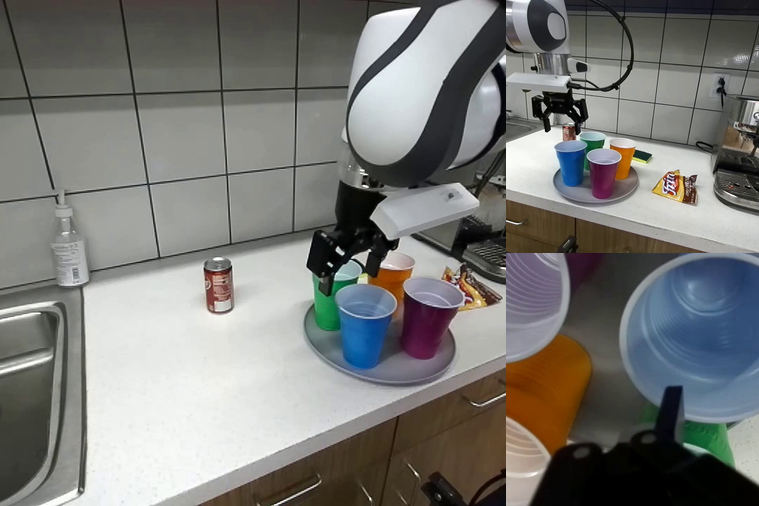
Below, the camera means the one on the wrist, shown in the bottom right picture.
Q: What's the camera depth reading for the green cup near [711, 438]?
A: About 24.7 cm.
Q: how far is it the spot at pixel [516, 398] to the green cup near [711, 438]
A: About 12.1 cm.
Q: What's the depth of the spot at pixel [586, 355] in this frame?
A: About 33.4 cm.
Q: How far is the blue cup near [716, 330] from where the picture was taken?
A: About 27.6 cm.
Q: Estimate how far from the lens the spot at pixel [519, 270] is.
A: About 26.5 cm.
